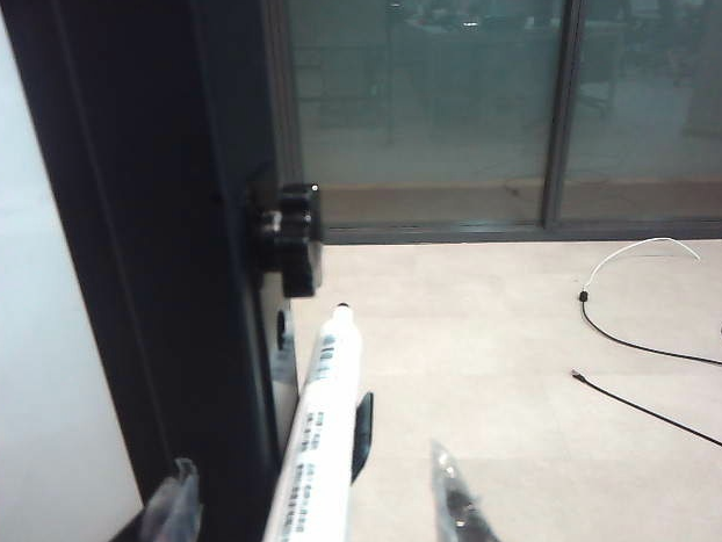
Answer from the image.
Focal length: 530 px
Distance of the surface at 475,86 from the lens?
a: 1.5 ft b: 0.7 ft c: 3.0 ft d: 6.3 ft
d: 6.3 ft
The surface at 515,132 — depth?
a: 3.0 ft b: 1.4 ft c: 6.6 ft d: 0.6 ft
c: 6.6 ft
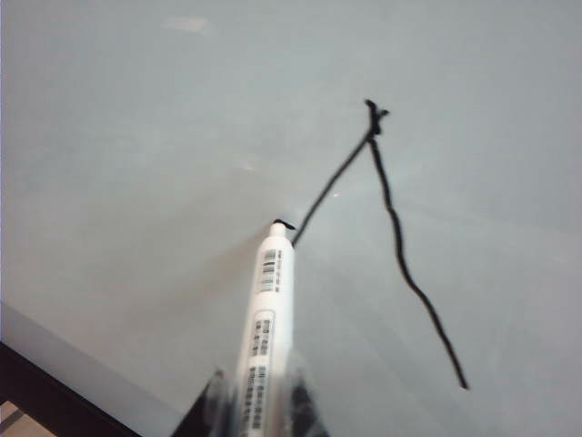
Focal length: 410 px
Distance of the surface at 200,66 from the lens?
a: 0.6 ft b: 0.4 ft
a: 0.6 ft
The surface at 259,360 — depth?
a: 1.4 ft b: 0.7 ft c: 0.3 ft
c: 0.3 ft
